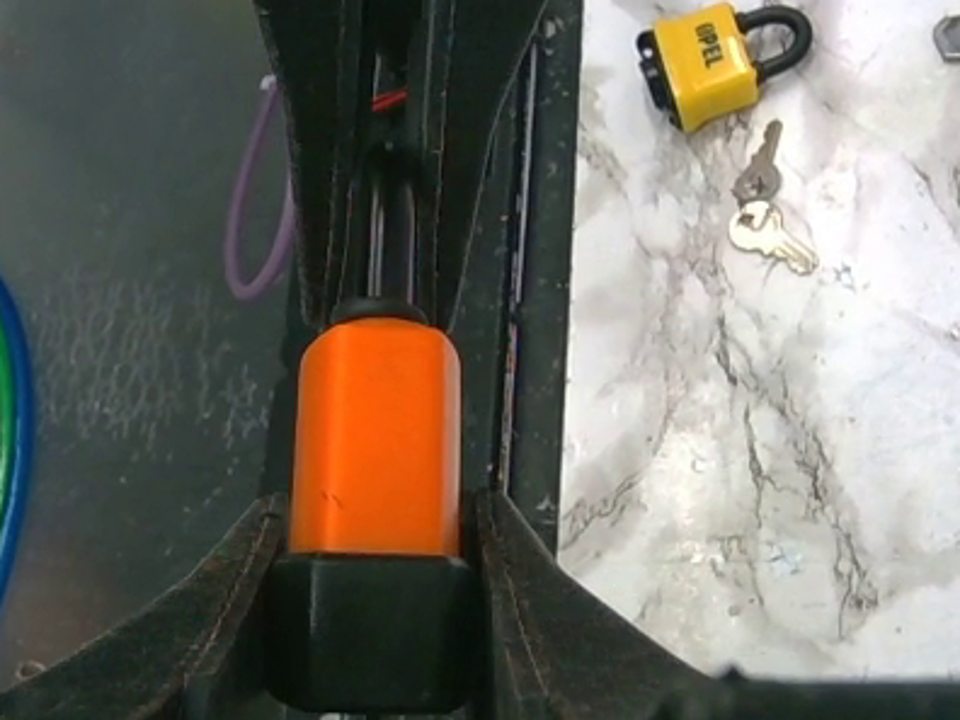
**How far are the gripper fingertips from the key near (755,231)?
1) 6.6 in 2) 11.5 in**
2

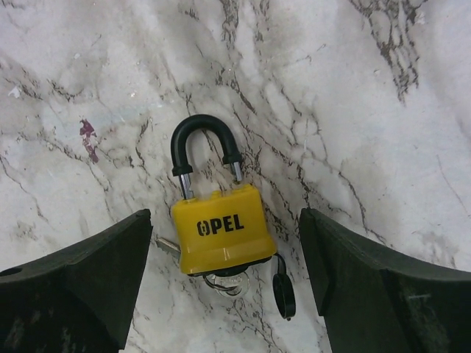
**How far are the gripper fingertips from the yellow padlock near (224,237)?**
0.6 in

